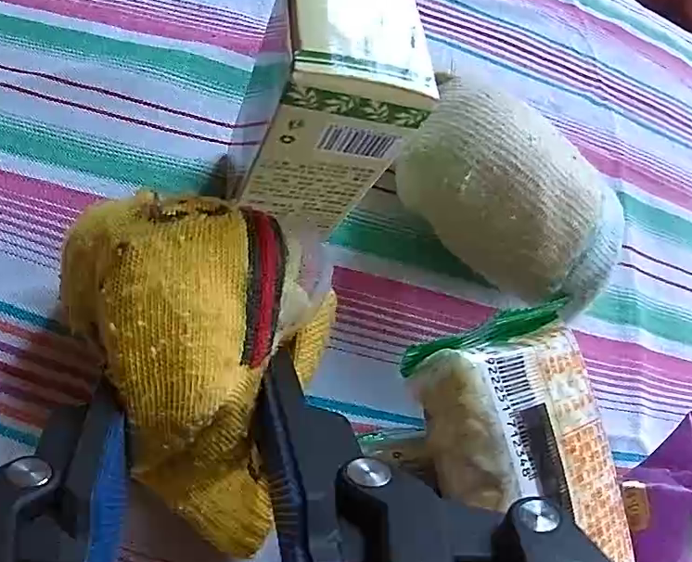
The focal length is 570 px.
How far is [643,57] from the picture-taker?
26.7 cm

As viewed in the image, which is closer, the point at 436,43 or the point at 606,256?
the point at 606,256

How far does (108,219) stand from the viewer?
4.03 inches

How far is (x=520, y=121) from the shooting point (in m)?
0.151

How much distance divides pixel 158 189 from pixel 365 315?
2.72 inches

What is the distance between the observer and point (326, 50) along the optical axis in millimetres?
99

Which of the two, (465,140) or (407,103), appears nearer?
(407,103)

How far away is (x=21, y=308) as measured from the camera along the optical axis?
5.12 inches

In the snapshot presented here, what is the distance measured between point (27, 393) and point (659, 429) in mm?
199

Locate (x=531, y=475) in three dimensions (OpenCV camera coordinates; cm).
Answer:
(4.0, 4.0, 11.0)

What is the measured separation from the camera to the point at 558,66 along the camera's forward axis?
0.237 m

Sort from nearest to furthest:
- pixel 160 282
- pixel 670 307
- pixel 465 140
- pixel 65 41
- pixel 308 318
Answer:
pixel 160 282 < pixel 308 318 < pixel 465 140 < pixel 65 41 < pixel 670 307

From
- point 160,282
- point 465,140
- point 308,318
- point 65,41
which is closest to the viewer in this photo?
point 160,282

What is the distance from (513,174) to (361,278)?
52 mm

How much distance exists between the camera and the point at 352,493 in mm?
81

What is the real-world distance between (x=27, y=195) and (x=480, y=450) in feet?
0.444

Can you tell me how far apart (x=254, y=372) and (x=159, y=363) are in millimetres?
19

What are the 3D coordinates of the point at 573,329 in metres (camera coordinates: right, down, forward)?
(0.078, 0.018, 0.182)

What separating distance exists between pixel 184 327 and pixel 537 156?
104mm

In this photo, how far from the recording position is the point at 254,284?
10.6 cm

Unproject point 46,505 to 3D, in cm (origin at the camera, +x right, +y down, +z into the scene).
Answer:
(-4.1, 3.4, 7.0)

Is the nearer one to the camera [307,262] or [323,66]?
[323,66]

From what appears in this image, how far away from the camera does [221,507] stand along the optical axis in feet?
0.352
